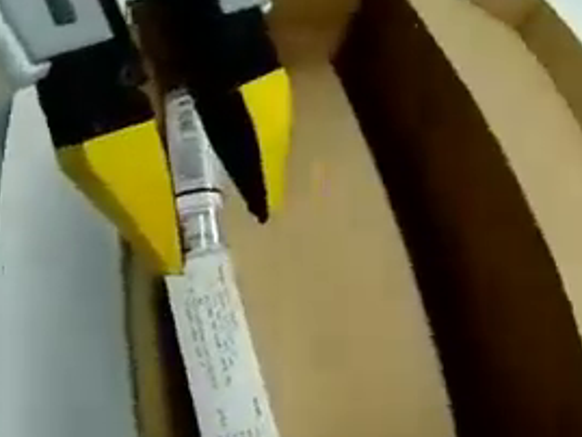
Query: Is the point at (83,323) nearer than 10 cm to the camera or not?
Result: no
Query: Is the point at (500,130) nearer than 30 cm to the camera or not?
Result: yes
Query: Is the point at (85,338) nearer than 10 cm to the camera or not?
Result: no
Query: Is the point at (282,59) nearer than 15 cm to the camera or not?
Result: no
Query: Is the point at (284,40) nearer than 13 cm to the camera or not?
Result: no
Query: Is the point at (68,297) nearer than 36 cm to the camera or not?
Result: yes
